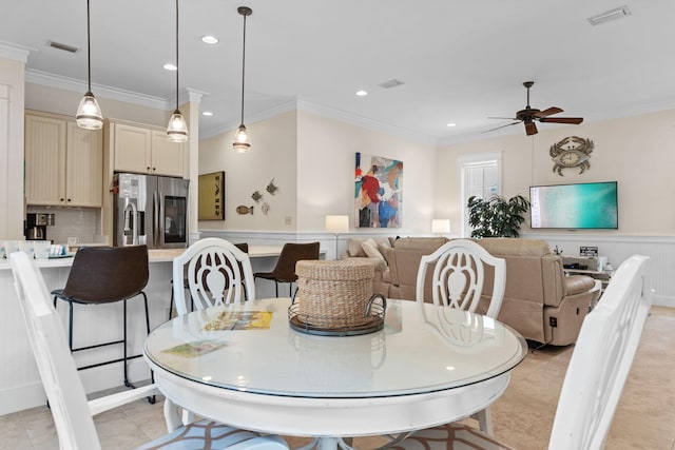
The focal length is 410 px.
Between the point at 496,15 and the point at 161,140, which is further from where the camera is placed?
the point at 161,140

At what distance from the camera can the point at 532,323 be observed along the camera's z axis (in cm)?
346

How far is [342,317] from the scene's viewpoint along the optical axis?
4.28ft

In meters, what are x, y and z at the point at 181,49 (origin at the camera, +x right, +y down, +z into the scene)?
(-1.51, -1.71, 4.00)

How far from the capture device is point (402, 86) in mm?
5102

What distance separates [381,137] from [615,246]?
3.85 meters

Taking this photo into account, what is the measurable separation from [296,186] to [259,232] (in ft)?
3.31

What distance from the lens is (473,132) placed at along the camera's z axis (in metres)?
7.41

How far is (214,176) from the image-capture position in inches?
276

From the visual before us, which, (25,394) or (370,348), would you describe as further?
(25,394)

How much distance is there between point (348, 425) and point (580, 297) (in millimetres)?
3453

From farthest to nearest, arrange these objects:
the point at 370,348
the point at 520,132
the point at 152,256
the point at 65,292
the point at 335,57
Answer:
the point at 520,132, the point at 335,57, the point at 152,256, the point at 65,292, the point at 370,348

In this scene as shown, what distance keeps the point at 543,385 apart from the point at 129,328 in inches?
114

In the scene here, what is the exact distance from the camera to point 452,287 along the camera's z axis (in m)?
2.10

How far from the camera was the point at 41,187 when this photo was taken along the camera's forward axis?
4516 millimetres

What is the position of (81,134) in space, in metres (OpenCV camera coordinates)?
(-2.97, -1.05, 4.77)

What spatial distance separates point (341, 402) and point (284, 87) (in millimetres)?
4837

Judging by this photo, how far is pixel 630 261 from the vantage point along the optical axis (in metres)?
0.76

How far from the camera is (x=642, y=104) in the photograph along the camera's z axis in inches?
226

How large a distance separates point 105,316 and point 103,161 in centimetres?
286

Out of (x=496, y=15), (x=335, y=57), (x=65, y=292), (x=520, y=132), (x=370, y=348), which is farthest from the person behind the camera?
(x=520, y=132)

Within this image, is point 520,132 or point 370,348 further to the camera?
point 520,132

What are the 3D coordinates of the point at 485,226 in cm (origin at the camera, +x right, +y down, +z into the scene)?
(250, 2, 694)
